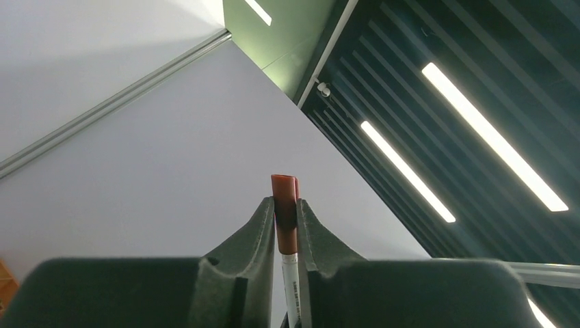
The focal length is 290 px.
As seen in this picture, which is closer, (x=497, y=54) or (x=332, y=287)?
(x=332, y=287)

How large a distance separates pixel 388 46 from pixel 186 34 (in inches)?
62.47

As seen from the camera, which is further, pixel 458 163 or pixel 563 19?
pixel 458 163

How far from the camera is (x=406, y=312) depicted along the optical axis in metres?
0.030

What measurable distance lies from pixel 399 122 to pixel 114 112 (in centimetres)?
207.8

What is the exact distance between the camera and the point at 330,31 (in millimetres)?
2217

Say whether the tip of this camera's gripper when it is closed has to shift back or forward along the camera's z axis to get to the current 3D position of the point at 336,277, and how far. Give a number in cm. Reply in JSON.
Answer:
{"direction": "back", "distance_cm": 10.8}

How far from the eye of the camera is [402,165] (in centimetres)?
266.1

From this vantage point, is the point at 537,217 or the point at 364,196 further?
the point at 537,217

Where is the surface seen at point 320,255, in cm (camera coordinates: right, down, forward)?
(0.8, 2.3, 7.8)

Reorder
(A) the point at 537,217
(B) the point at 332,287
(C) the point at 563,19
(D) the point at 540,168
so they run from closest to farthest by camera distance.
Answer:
(B) the point at 332,287 → (C) the point at 563,19 → (D) the point at 540,168 → (A) the point at 537,217

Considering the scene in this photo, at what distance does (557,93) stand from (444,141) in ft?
2.434

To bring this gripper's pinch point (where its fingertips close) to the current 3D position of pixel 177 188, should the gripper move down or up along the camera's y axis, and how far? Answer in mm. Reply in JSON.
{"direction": "down", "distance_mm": 45}

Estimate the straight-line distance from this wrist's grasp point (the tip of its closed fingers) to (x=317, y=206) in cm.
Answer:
79.1

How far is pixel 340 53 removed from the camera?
2.420m

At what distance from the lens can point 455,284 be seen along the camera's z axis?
32 millimetres

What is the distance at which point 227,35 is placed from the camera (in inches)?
39.44

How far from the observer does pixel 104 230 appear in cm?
79.7

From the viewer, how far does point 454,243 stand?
9.109ft

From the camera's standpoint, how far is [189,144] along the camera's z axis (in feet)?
2.975

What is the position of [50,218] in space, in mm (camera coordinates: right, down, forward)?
(-644, 137, 778)

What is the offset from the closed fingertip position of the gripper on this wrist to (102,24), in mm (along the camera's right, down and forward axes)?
(-428, -344, 514)

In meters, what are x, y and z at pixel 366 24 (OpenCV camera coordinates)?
(0.529, -1.013, 2.069)

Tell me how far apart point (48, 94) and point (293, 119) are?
66.2cm

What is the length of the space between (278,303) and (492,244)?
7.823ft

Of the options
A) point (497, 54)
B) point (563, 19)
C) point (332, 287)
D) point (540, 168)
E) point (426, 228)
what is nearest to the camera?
point (332, 287)

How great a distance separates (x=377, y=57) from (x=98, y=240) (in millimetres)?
2068
